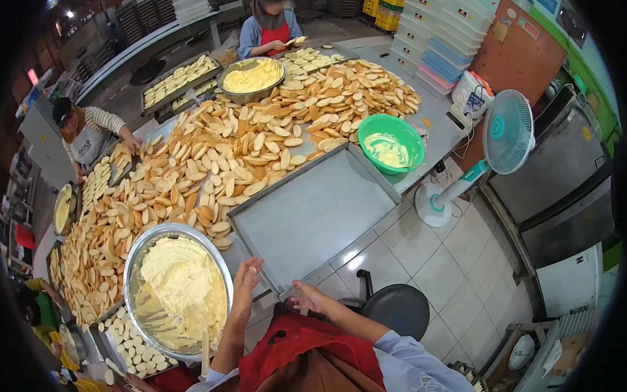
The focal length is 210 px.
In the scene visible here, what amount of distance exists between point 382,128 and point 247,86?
71.8 centimetres

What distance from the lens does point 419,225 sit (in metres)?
1.441

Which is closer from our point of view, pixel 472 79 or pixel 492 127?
pixel 492 127

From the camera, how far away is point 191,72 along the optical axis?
1095 millimetres

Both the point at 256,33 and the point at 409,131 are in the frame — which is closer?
the point at 409,131

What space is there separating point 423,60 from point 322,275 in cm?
162.5

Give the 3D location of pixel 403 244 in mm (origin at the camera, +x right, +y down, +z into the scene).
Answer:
(657, 362, 1397)

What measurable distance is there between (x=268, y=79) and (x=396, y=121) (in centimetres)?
70.1

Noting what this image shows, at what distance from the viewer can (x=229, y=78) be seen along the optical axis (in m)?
0.972

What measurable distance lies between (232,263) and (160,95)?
124.4cm

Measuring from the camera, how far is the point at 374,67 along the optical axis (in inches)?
39.16

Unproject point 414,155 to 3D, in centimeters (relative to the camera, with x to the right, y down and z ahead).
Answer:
(47.2, -18.3, 87.3)

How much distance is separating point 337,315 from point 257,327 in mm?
974

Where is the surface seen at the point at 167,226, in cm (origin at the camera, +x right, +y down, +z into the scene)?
(-51.9, 11.3, 60.0)

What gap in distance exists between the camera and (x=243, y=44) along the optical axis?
1091 millimetres

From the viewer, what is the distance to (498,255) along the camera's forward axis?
1.326 meters

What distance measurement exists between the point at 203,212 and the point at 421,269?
142.9cm

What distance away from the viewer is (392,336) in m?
0.344

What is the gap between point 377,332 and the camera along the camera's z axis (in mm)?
364

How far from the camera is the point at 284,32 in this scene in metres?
1.113

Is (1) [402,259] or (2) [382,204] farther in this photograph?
(1) [402,259]
